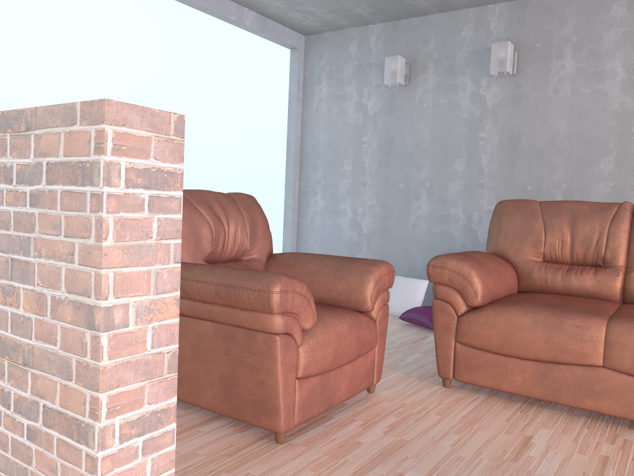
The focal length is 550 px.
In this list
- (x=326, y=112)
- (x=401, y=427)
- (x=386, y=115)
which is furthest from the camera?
(x=326, y=112)

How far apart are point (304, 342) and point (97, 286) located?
1.07 m

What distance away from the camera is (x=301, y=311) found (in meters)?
1.99

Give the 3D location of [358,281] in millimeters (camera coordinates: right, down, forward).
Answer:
(188, 194, 2469)

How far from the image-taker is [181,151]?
1.21 m

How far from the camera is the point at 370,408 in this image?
2.39 meters

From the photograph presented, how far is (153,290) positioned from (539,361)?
1900mm

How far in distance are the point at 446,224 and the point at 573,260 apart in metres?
1.52

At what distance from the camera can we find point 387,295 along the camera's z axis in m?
2.59

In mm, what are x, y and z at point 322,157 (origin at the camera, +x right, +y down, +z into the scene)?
(49, -757, 5147)

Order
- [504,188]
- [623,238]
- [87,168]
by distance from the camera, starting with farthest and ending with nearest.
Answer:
[504,188], [623,238], [87,168]

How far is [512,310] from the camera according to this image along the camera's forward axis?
98.8 inches

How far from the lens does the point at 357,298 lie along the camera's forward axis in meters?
2.45

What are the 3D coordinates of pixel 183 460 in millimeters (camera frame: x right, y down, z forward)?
(-447, 744, 1841)

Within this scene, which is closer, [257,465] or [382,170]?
[257,465]

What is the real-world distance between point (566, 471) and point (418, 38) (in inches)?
144

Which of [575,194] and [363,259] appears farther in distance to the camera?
[575,194]

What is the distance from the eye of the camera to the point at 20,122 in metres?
1.22

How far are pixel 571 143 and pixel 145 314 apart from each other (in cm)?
364

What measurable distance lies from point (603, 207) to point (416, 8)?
2.29 meters

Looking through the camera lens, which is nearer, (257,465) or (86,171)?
(86,171)

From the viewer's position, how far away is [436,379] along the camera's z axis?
2.85 m

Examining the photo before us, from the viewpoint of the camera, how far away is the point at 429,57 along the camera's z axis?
4525 millimetres
